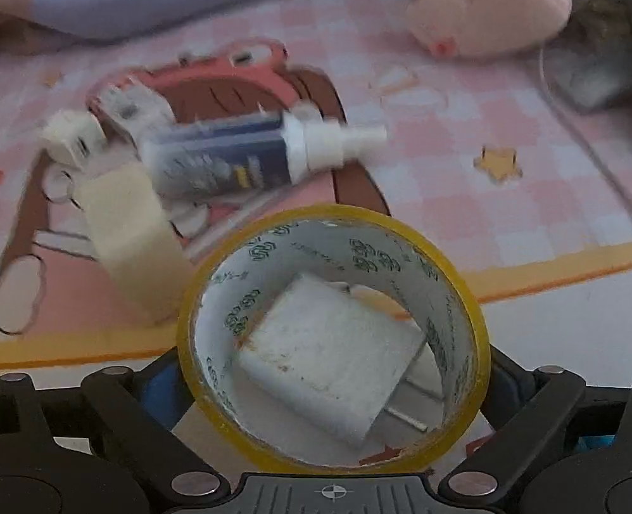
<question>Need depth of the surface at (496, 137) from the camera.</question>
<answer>approximately 23.3cm</answer>
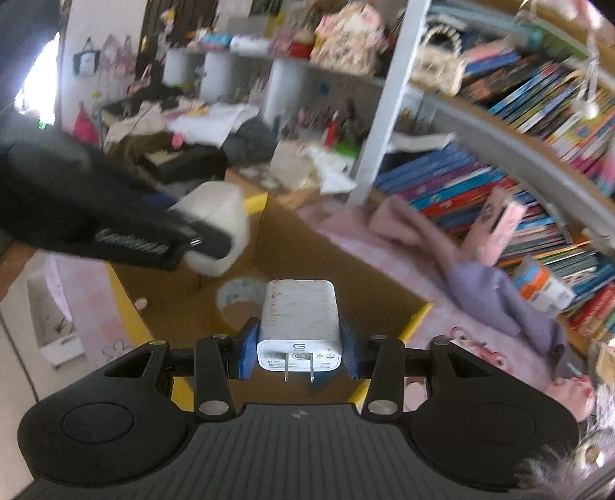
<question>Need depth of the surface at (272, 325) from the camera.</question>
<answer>approximately 12.1cm</answer>
